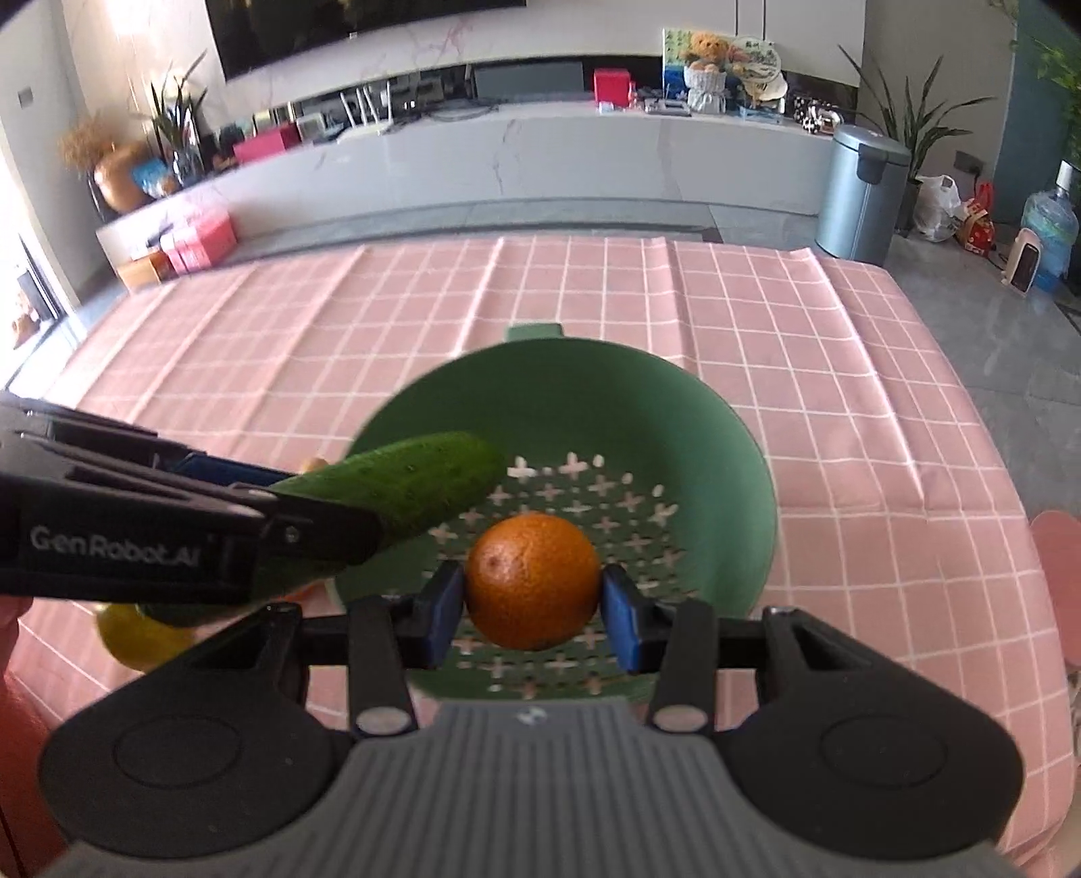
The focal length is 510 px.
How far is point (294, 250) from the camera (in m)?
1.520
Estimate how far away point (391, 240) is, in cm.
145.4
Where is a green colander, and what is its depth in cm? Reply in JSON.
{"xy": [621, 446], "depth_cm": 28.8}
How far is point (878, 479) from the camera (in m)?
0.277
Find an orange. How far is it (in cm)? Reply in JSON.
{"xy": [531, 568], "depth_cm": 13.1}
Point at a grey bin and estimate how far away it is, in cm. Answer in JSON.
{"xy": [869, 172], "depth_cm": 96.4}
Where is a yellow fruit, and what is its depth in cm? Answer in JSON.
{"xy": [133, 638], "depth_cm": 19.4}
